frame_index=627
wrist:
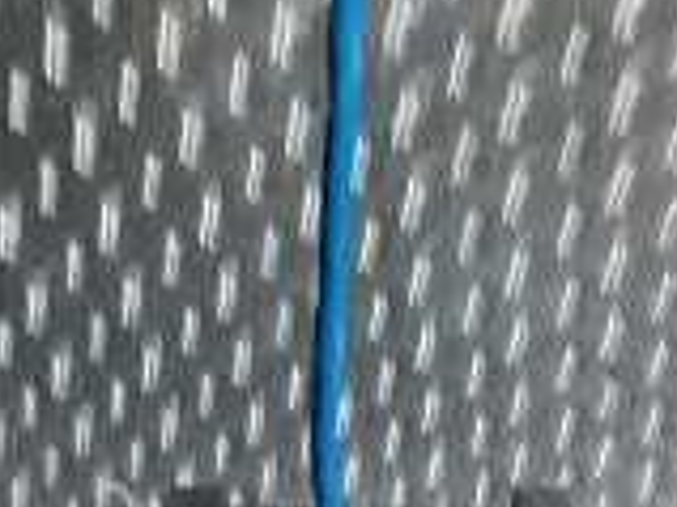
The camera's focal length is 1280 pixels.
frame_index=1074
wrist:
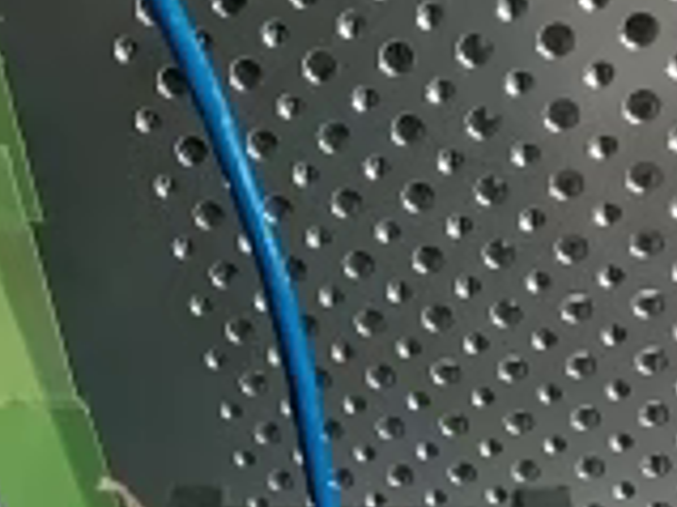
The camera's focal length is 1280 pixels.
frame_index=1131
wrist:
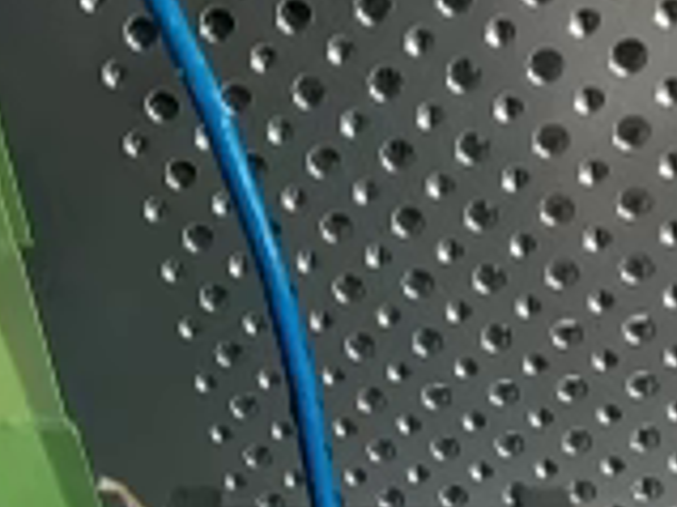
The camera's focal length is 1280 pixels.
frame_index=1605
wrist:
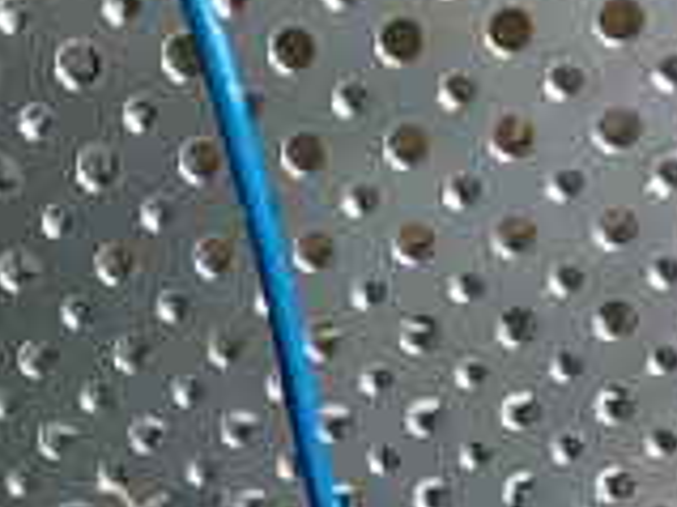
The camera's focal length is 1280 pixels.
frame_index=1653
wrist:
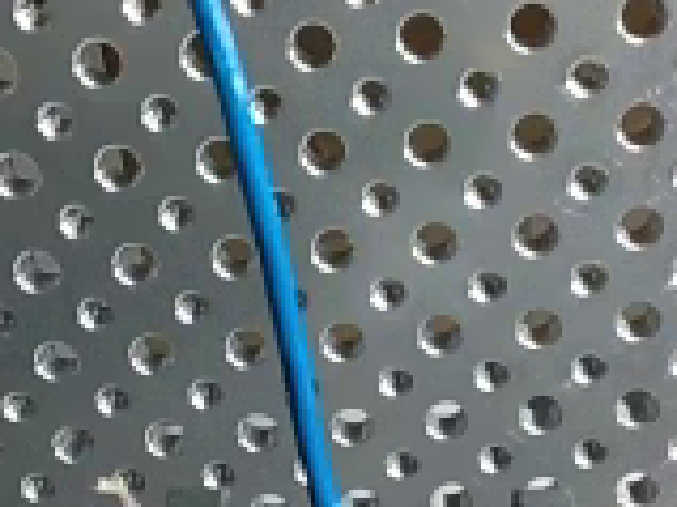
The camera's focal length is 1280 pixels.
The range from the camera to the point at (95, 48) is 244 mm.
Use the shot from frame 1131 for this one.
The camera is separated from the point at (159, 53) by 331 mm.
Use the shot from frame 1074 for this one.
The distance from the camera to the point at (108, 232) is 369 mm.
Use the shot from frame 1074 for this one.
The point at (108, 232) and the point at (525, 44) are 129 mm apart.
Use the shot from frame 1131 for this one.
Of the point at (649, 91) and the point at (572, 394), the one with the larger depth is the point at (572, 394).
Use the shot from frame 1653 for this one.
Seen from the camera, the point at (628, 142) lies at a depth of 244 mm.
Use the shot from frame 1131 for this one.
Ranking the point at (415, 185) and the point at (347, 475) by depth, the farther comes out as the point at (347, 475).
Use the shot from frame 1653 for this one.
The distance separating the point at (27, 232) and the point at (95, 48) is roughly 39 mm.
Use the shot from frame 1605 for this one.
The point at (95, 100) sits 246 mm from the camera.
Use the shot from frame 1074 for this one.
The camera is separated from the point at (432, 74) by 331 mm.
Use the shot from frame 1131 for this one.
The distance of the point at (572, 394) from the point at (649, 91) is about 98 mm.
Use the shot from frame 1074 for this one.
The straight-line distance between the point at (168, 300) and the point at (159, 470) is 69 mm.
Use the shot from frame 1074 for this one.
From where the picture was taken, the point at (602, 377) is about 374 mm away.
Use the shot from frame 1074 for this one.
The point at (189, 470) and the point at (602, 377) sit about 138 mm from each other.
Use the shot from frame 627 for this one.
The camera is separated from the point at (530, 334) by 273 mm.
